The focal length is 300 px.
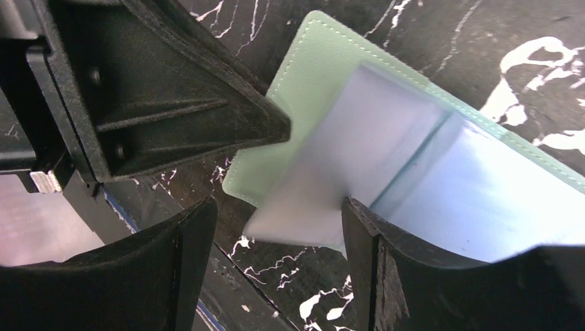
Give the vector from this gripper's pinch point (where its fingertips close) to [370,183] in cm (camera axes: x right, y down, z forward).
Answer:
(4.8, -1.0, 0.5)

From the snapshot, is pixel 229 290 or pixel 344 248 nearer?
pixel 344 248

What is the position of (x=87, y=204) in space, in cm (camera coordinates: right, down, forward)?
(-22.2, 3.9, 32.0)

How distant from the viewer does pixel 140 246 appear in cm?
8.4

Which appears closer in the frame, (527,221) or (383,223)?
(383,223)

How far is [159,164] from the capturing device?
123 mm

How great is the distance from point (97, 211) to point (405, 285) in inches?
13.17

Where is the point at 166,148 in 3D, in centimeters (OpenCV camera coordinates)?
(-5.4, -0.9, 12.8)

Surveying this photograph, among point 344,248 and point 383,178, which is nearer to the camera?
point 383,178

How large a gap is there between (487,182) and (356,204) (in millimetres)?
62

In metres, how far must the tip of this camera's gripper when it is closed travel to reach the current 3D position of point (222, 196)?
0.08

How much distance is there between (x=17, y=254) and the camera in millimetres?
459

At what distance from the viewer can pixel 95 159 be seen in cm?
10.8

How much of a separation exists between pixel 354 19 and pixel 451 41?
47 mm

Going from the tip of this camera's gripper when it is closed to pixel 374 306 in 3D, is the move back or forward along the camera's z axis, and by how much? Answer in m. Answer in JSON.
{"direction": "back", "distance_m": 0.053}

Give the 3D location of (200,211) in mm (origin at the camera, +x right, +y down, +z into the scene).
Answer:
(-38, 18, 124)

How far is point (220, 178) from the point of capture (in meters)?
0.22

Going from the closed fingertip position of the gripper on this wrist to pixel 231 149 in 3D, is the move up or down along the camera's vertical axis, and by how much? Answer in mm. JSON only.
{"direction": "up", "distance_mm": 26}

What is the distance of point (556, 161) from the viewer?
12.3cm

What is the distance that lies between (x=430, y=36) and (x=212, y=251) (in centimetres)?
20.8

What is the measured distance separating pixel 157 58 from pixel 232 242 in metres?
0.15

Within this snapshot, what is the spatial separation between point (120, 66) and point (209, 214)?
0.229 ft

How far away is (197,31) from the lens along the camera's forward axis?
0.12 metres

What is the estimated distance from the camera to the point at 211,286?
0.824 ft

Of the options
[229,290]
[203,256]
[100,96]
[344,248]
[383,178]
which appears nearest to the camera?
[100,96]

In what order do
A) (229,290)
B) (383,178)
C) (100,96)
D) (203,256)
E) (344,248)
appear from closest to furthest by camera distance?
(100,96), (203,256), (383,178), (344,248), (229,290)

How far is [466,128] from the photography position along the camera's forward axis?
0.14m
